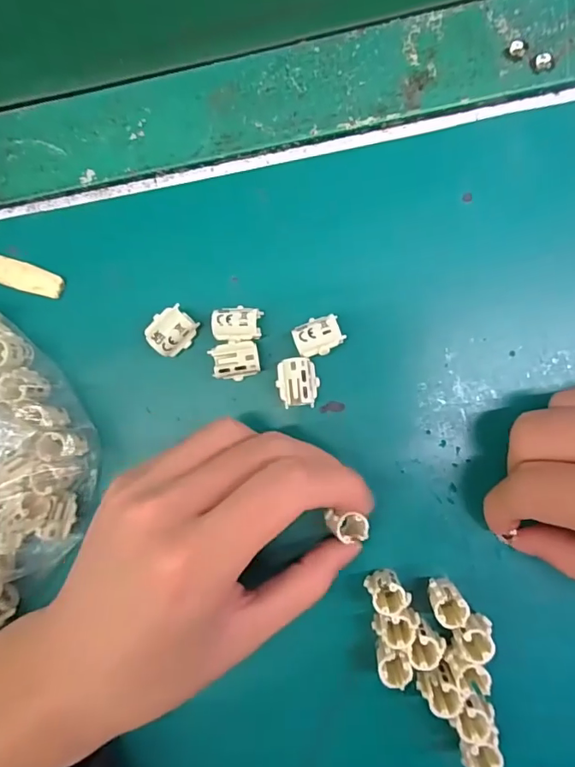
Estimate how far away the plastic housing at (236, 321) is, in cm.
23.8
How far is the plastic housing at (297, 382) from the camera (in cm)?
23.4
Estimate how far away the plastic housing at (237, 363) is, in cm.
23.7
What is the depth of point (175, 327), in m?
0.23
